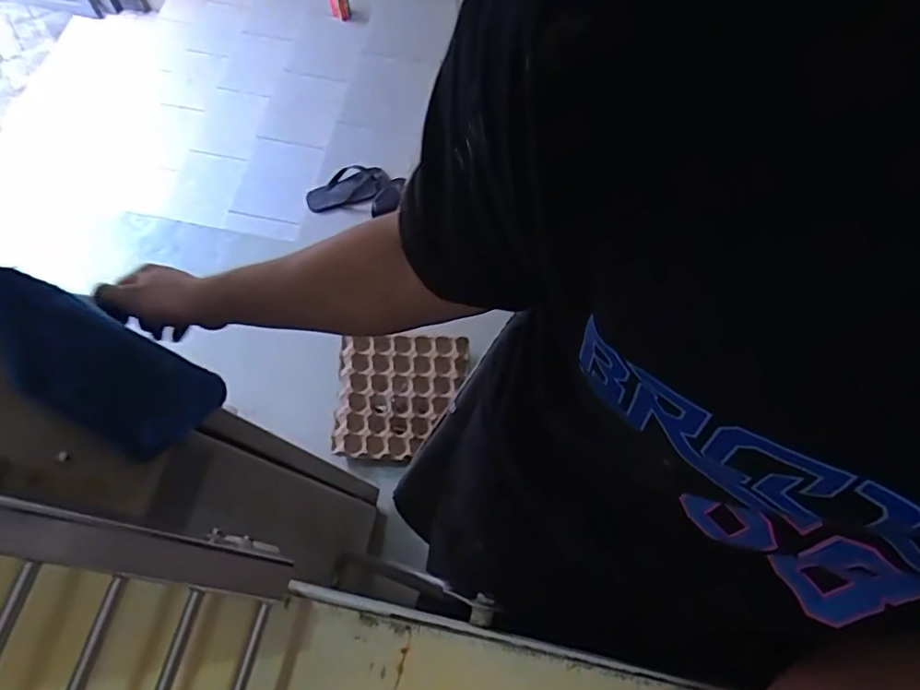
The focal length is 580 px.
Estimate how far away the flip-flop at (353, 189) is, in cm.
169.6
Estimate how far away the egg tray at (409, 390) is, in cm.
132.7
